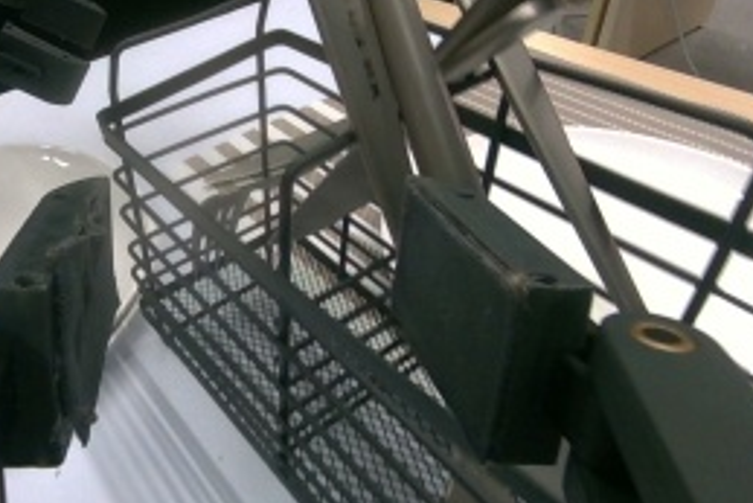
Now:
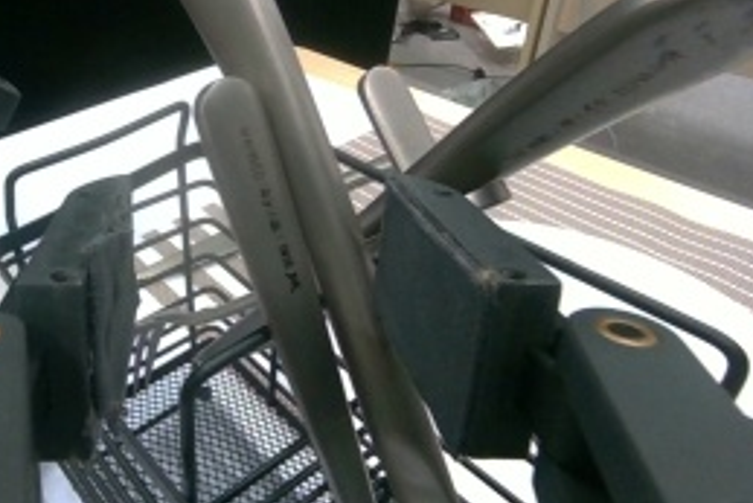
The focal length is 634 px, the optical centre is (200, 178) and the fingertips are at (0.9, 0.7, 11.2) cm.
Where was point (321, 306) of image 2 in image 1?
[399, 120]
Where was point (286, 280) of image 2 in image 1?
[369, 89]
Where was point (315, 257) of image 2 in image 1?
[394, 67]
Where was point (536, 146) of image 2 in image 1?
out of view
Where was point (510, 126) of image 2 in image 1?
out of view
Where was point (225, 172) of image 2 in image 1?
out of view
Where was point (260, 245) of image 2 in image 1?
[347, 58]
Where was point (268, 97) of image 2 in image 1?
out of view
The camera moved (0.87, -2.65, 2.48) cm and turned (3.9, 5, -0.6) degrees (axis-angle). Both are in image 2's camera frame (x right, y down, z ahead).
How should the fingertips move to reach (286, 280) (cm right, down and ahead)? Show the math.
Match in image 1: (369, 89)
Lens distortion: small
Without the rotation = (369, 89) rotated by (-3.9, -5, 0.6) degrees = (311, 135)
Parallax in y = 135 - 280 = -145 px
Pixels from centre = 135 - 178 = -43 px
Depth = (focal length · move down - pixels from centre · move ahead) / parallax = (634 · (-2.65) - (-43) · 2.48) / (-145) = (-1680.1 - (-106.64)) / (-145) = -1573.46 / (-145) = 10.9 cm
Right of the camera = (x - centre x) · depth / focal length = (286 - 200) · 10.9 / 634 = 1.5 cm
Down from the camera = (y - centre y) · depth / focal length = (280 - 178) · 10.9 / 634 = 1.8 cm
From the fingertips = (right, down, depth) - fingertips = (1.5, 1.8, 10.9) - (0.9, 0.7, 11.2) = (0.6, 1.1, -0.3) cm
If I closed now, would that point be between the fingertips? yes
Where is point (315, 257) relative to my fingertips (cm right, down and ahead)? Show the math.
Match in image 1: (394, 67)
Lens distortion: small
Without the rotation = (394, 67) rotated by (-3.9, -5, 0.6) degrees = (334, 115)
Parallax in y = 115 - 257 = -142 px
Pixels from centre = 115 - 178 = -63 px
Depth = (focal length · move down - pixels from centre · move ahead) / parallax = (634 · (-2.65) - (-63) · 2.48) / (-142) = (-1680.1 - (-156.24)) / (-142) = -1523.86 / (-142) = 10.7 cm
Right of the camera = (x - centre x) · depth / focal length = (315 - 200) · 10.7 / 634 = 1.9 cm
Down from the camera = (y - centre y) · depth / focal length = (257 - 178) · 10.7 / 634 = 1.3 cm
From the fingertips = (right, down, depth) - fingertips = (1.9, 1.3, 10.7) - (0.9, 0.7, 11.2) = (1.0, 0.6, -0.5) cm
If I closed now, would that point be between the fingertips? yes
